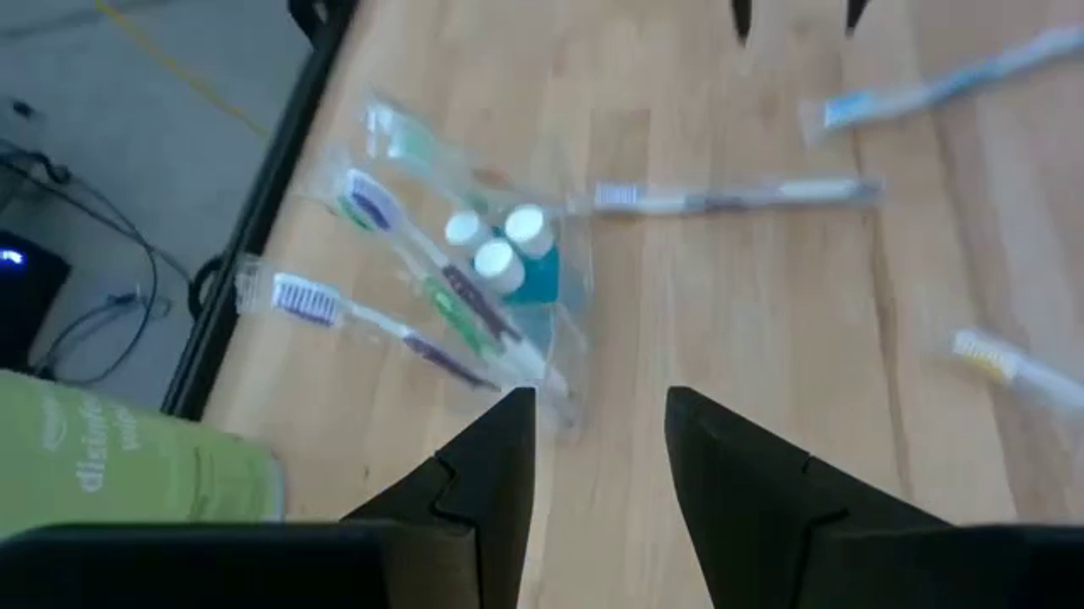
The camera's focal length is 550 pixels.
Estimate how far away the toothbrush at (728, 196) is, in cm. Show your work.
Actual size ≈ 18.7 cm
Opposite edges: (595, 199), (877, 193)
Apparent size = √((877 - 595)² + (199 - 193)²) = 282 px
Distance = focal length × actual size / apparent size = 550 × 18.7 / 282 = 36.5 cm
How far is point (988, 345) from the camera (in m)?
0.281
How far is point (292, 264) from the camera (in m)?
0.479
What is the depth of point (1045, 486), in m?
0.262
